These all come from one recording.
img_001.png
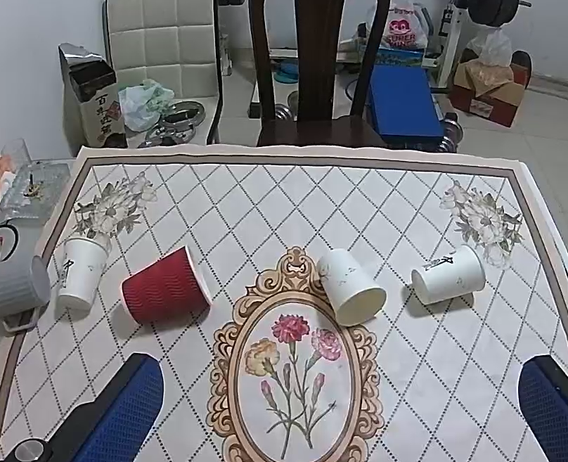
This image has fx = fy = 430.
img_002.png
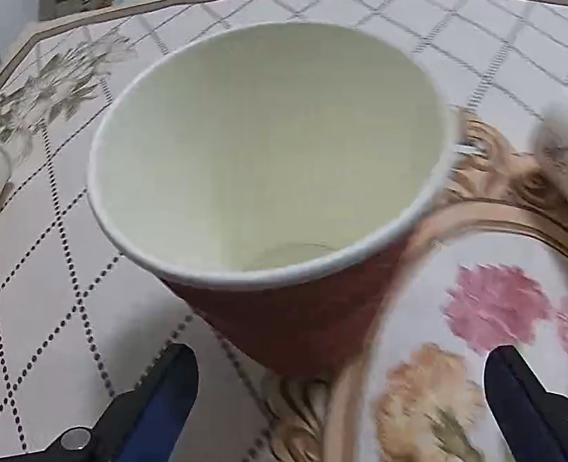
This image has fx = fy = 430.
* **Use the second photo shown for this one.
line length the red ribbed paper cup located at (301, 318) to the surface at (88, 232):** 17.7 cm
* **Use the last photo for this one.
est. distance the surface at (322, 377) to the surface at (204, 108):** 11.0 cm
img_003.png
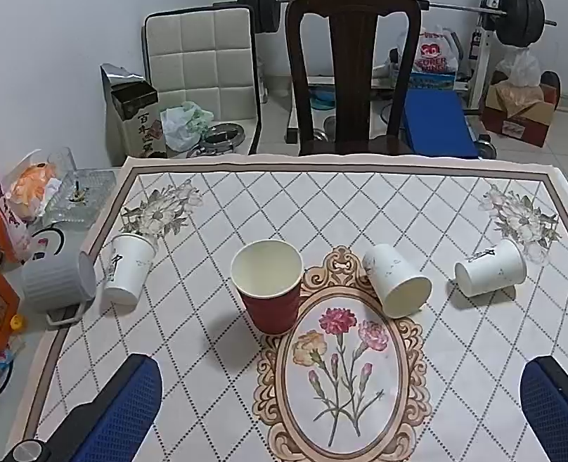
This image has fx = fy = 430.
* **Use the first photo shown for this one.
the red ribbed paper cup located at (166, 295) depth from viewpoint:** 53.6 cm
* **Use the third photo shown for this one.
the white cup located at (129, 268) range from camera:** 60.2 cm
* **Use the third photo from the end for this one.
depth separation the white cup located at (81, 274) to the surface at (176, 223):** 12.5 cm
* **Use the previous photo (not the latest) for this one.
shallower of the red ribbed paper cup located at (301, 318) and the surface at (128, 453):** The surface at (128, 453)
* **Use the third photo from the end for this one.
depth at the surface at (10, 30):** 81.9 cm
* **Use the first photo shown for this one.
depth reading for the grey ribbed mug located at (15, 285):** 53.5 cm
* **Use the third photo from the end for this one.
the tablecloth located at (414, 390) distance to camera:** 50.6 cm
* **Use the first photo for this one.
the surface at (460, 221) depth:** 68.9 cm
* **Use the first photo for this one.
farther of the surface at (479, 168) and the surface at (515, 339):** The surface at (479, 168)
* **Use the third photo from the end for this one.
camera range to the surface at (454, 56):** 208.8 cm
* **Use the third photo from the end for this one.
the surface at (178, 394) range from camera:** 51.0 cm
